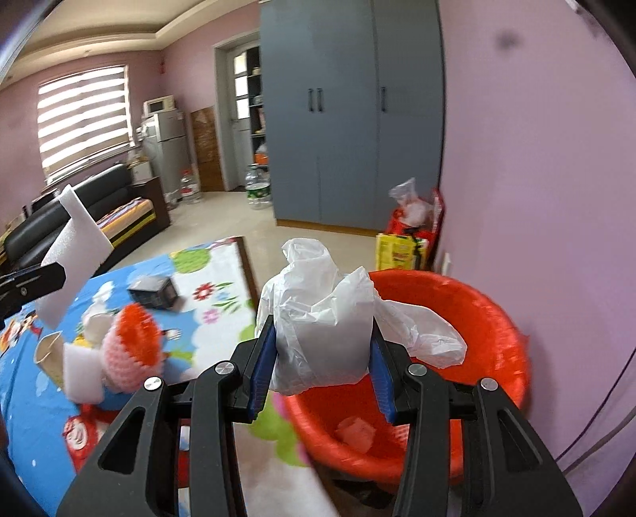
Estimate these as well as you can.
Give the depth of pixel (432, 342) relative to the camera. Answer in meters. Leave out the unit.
0.125
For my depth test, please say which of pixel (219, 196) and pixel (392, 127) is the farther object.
pixel (219, 196)
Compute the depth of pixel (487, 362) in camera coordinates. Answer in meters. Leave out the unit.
0.222
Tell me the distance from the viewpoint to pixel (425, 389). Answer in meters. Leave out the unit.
0.063
